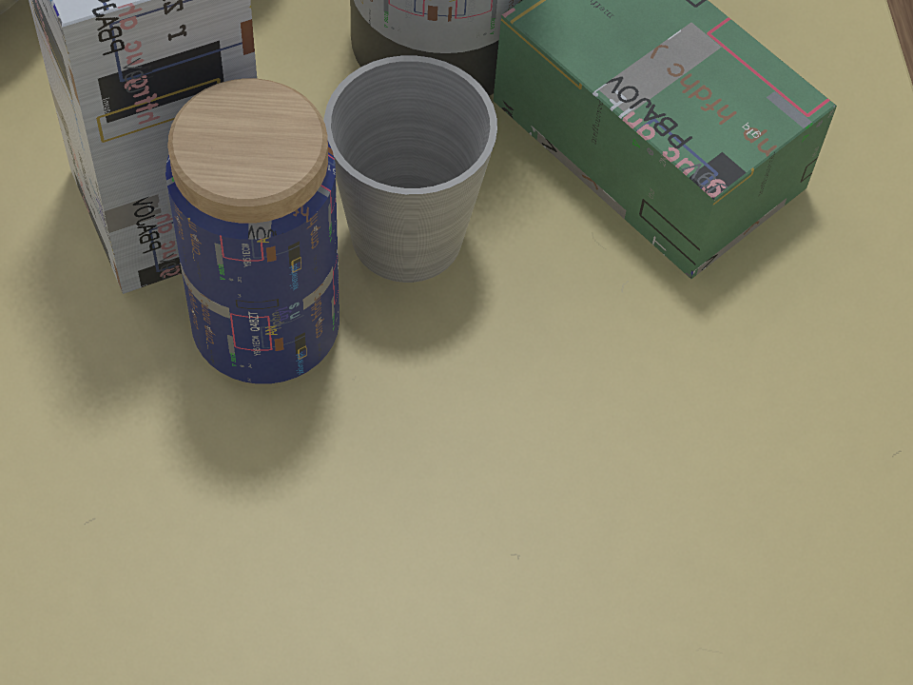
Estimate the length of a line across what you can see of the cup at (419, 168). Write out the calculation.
Actual size ≈ 10.0 cm
Opposite edges: (397, 56), (441, 272)
Apparent size = √((441 − 397)² + (272 − 56)²) = 220 px
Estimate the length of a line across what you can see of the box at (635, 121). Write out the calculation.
Actual size ≈ 10.0 cm
Opposite edges: (582, 181), (729, 17)
Apparent size = √((729 − 582)² + (181 − 17)²) = 220 px
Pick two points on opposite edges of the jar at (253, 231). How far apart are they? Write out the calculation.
Actual size ≈ 6.4 cm
Opposite edges: (176, 244), (336, 217)
Apparent size = √((336 − 176)² + (244 − 217)²) = 162 px
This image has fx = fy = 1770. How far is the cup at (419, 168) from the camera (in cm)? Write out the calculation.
Distance from the camera = focal length × actual size ÷ apparent size = 1770 × 10.0 ÷ 220 = 80.5 cm
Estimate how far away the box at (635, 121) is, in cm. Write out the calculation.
Distance from the camera = focal length × actual size ÷ apparent size = 1770 × 10.0 ÷ 220 = 80.5 cm
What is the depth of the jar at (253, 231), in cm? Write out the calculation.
Distance from the camera = focal length × actual size ÷ apparent size = 1770 × 6.4 ÷ 162 = 69.9 cm
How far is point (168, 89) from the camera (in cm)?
68.9
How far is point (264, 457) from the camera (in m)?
0.754
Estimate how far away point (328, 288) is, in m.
0.733
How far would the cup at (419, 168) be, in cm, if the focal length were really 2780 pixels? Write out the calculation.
Distance from the camera = focal length × actual size ÷ apparent size = 2780 × 10.0 ÷ 220 = 126.4 cm
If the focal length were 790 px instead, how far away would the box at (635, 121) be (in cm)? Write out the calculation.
Distance from the camera = focal length × actual size ÷ apparent size = 790 × 10.0 ÷ 220 = 35.9 cm
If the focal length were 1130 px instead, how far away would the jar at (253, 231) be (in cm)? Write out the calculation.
Distance from the camera = focal length × actual size ÷ apparent size = 1130 × 6.4 ÷ 162 = 44.6 cm
